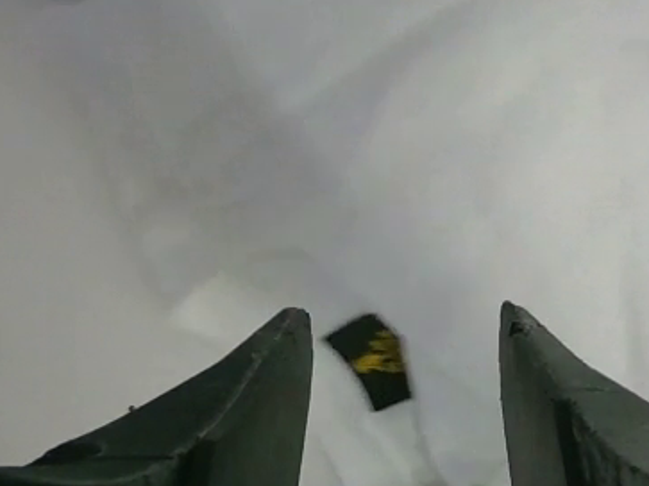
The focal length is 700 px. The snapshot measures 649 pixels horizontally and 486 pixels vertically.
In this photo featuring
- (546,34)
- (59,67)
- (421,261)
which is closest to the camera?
(546,34)

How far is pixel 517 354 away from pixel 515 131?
115 mm

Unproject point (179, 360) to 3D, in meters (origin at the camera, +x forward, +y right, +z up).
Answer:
(0.278, -0.055, -0.045)

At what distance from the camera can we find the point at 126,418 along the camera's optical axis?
0.299 feet

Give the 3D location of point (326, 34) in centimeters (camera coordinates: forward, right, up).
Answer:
(20.8, 0.1, 6.2)

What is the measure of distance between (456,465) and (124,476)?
9.94 inches

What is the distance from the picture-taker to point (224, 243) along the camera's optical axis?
9.80 inches

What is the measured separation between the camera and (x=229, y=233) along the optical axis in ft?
0.809

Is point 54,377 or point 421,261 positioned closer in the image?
point 421,261

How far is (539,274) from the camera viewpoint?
0.792ft

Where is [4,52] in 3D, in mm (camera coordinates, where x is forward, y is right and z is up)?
(222, -97, 58)

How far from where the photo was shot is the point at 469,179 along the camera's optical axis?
22.6cm

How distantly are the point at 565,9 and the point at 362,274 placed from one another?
0.111 meters

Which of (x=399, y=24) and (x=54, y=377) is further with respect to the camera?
(x=54, y=377)

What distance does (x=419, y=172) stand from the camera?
0.227 metres

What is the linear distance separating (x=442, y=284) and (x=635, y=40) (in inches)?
4.07

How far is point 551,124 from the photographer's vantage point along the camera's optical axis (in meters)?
0.213

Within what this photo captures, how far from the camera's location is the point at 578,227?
23.0 cm

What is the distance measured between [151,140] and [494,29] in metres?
0.114

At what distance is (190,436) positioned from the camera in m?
0.082

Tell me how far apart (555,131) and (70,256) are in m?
0.173

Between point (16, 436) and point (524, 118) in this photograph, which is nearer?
point (524, 118)

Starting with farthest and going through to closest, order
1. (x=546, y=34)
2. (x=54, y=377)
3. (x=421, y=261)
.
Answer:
(x=54, y=377) > (x=421, y=261) > (x=546, y=34)
